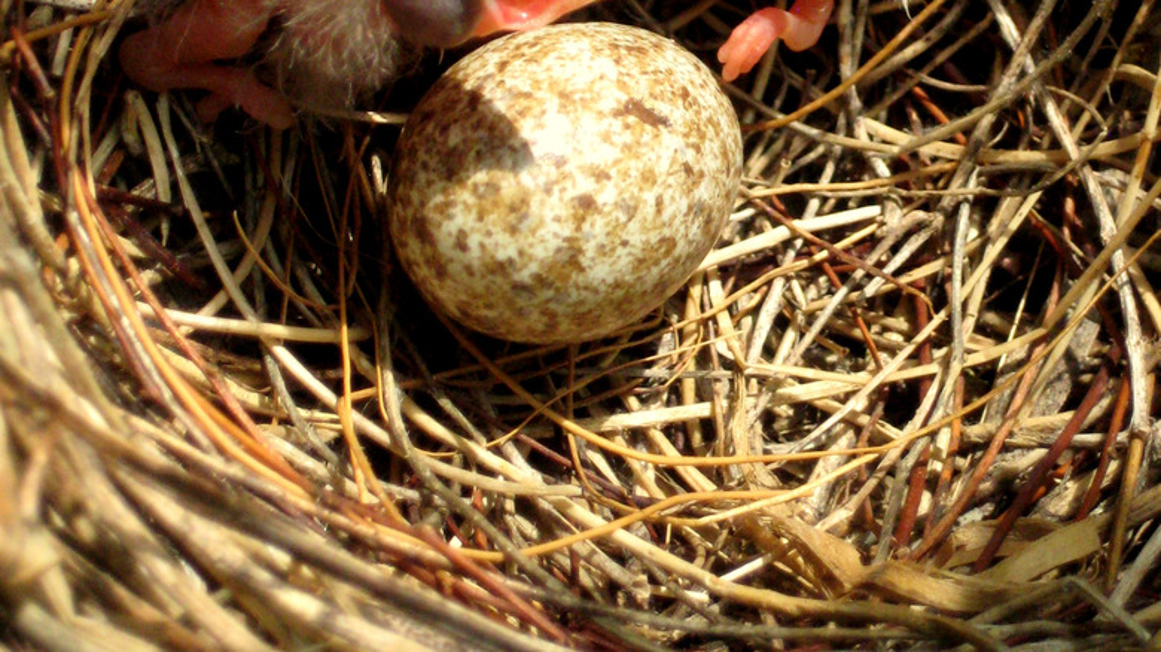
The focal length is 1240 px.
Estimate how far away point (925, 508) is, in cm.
8.6
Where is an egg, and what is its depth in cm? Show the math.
Position in the image: (563, 182)
Opposite edges: (402, 265), (724, 98)
Size in the image = √((724 - 402)² + (265 - 98)²) = 363 px
True size ≈ 2.2 cm
Distance from the camera = focal length · true size / size in the image = 1240 · 2.2 / 363 = 7.5 cm
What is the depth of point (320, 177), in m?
0.085
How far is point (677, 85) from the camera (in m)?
0.077
